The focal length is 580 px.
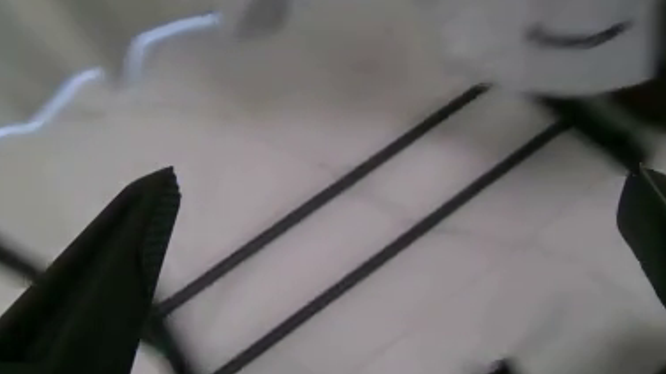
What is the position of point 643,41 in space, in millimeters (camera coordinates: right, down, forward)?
(297, -139, 535)

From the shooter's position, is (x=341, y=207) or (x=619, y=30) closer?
(x=619, y=30)

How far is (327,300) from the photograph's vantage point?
2.718ft

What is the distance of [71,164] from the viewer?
3.436ft

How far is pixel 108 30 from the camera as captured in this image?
109.3cm

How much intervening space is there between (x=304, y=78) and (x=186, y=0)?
30.6cm

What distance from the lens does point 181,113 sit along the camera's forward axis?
3.506ft

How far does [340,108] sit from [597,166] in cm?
43.4

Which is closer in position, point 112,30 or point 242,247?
point 242,247

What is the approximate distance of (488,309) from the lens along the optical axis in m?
0.784

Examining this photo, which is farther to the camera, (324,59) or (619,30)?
(324,59)

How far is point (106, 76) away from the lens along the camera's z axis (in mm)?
1139

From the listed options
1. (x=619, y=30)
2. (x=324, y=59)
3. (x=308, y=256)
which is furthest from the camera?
(x=324, y=59)

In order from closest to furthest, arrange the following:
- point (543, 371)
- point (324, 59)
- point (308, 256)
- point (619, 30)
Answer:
1. point (619, 30)
2. point (543, 371)
3. point (308, 256)
4. point (324, 59)

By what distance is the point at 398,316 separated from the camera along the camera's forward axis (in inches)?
31.49

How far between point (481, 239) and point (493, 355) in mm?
174

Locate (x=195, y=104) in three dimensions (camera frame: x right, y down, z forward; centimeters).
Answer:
(-25.4, -15.2, 107.3)

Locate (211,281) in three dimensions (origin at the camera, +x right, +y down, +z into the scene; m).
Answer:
(-0.184, 0.144, 0.874)

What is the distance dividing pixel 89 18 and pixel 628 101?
3.063ft

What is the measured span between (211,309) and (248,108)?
0.379m

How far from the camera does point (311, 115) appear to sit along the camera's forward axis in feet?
3.326

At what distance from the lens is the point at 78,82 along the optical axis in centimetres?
113.6

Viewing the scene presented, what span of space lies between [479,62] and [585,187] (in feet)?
1.116
